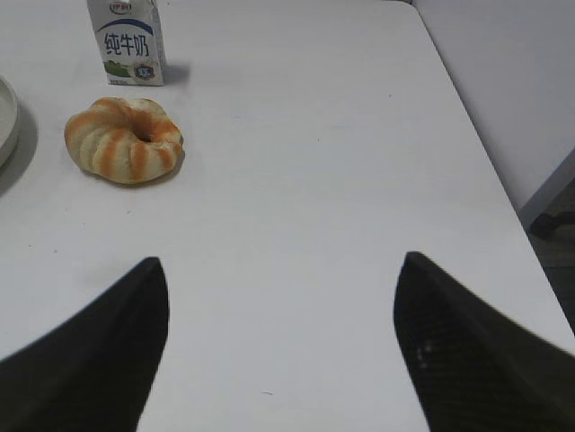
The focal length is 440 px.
Query: How distant is the carton at (126, 40) from pixel (408, 135)? (in m) Reply in plain English.
Result: I get 0.327 m.
Query: What's the z-distance of pixel (228, 225) from the camera? (in m) Reply in plain English.
Result: It's about 0.412 m away.
Query: Of pixel (211, 405) and the carton at (126, 40), is the latter farther from the camera? (yes/no)
Result: yes
Query: What depth would a depth sensor at the camera report for pixel (408, 135)? (in m) Reply in plain English.
Result: 0.491 m, roughly.
Query: camera-to-pixel (284, 99) minus camera-to-pixel (261, 417)? (in m) Reply in plain English.
Result: It's 0.229 m farther away.
